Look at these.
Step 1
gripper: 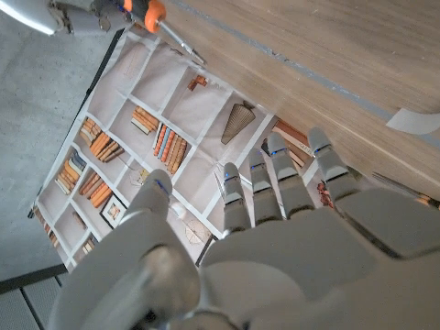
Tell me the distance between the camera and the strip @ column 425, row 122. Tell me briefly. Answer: 23.3 cm or so.
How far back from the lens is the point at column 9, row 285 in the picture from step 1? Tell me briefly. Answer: 125.4 cm.
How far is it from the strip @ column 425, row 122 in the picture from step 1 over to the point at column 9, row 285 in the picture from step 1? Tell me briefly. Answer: Best guess: 198.1 cm.
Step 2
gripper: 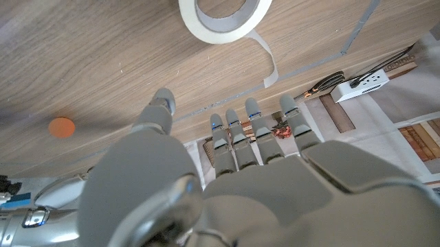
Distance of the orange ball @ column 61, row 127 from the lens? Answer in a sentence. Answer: That's 34.8 cm.
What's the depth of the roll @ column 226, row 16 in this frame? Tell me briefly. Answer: Roughly 22.0 cm.
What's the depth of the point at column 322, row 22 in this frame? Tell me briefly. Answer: Around 27.7 cm.
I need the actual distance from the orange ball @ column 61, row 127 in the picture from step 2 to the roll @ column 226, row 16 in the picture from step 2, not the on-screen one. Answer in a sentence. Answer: My estimate is 41.4 cm.
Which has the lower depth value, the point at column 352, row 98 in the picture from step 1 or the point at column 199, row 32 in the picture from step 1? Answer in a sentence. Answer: The point at column 352, row 98 in the picture from step 1 is the nearer one.
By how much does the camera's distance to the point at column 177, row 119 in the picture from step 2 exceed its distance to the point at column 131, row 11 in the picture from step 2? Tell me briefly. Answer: Around 31.5 cm deeper.
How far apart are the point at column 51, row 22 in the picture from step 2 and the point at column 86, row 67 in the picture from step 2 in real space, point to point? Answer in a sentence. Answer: That's roughly 7.2 cm.
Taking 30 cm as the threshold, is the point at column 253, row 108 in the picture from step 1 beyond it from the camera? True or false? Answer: true
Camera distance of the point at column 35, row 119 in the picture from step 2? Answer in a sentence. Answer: It's 33.4 cm away.
